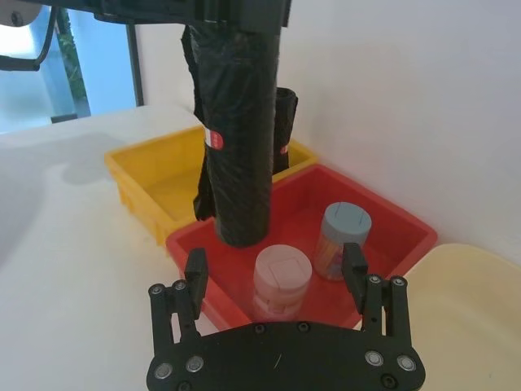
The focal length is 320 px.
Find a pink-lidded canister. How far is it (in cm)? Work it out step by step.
Location: (282, 268)
Opposite edges: (254, 282), (308, 283)
Apparent size = √((308 - 254)² + (283 - 282)²) = 54 px
True size ≈ 4.6 cm
Depth = focal length · true size / apparent size = 320 · 4.6 / 54 = 27.3 cm
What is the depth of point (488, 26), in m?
0.273
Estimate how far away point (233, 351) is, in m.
0.108
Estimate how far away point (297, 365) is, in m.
0.103
